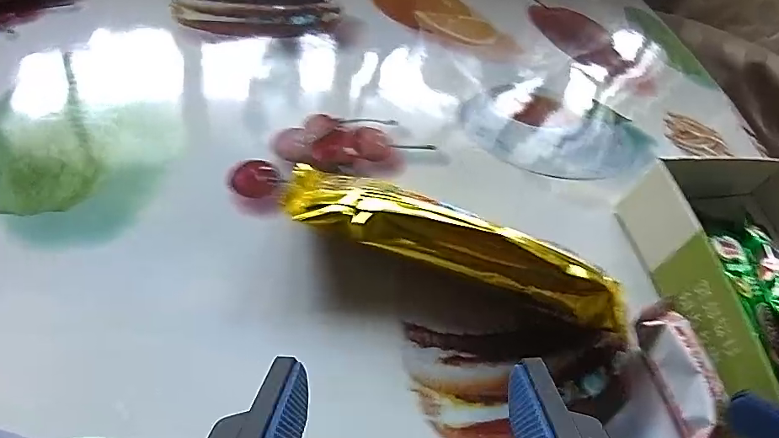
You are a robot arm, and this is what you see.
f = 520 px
- longest dimension the gold foil snack pack
(Unit: cm)
- ~12.8cm
- Along the viewing direction, how far away is the small pink-white wrapper? (Unit: cm)
- ~17.0cm
- Compared to 1cm, is the gold foil snack pack wider?
- Yep
- Is the green-and-white box farther from the camera than the gold foil snack pack, or is it the other way around?
- The green-and-white box
